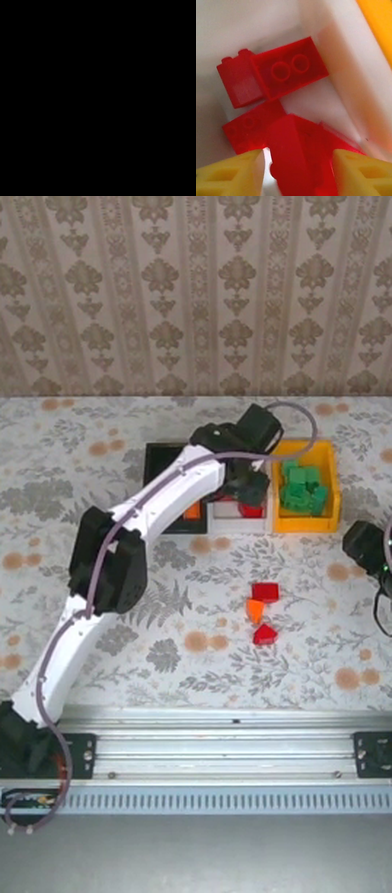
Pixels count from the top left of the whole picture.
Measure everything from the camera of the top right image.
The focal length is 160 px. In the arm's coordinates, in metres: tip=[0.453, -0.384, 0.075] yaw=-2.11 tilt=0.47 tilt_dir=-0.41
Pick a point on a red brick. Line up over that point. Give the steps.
Red brick: at (299, 176)
Spot straight below the gripper: (299, 156)
Gap right in the image ~ 0.001 m
Gap up in the image ~ -0.005 m
Image right, in the arm's axes = (cos(yaw), sin(yaw)) = (cos(-2.11), sin(-2.11)) = (-0.513, -0.858)
Image up, in the arm's axes = (-sin(yaw), cos(yaw)) = (0.858, -0.513)
Move = gap right * image right + gap up * image up = 0.001 * (-0.513, -0.858) + (-0.005) * (0.858, -0.513) = (-0.005, 0.002) m
New position = tip + move = (0.453, -0.384) + (-0.005, 0.002) = (0.448, -0.382) m
Length of the move = sqrt((-0.005)**2 + 0.002**2) = 0.005 m
Lined up to begin with (within 0.02 m)? 0.005 < 0.02, so yes
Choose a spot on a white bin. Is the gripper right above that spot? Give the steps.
White bin: at (344, 69)
Spot straight below the gripper: (299, 156)
Gap right in the image ~ 0.025 m
Gap up in the image ~ 0.049 m
Image right, in the arm's axes = (cos(yaw), sin(yaw)) = (cos(-2.11), sin(-2.11)) = (-0.513, -0.858)
Image up, in the arm's axes = (-sin(yaw), cos(yaw)) = (0.858, -0.513)
Move = gap right * image right + gap up * image up = 0.025 * (-0.513, -0.858) + 0.049 * (0.858, -0.513) = (0.029, -0.047) m
New position = tip + move = (0.453, -0.384) + (0.029, -0.047) = (0.482, -0.431) m
Length of the move = sqrt(0.029**2 + (-0.047)**2) = 0.055 m
Lined up (within 0.02 m)? 0.055 >= 0.02, so no
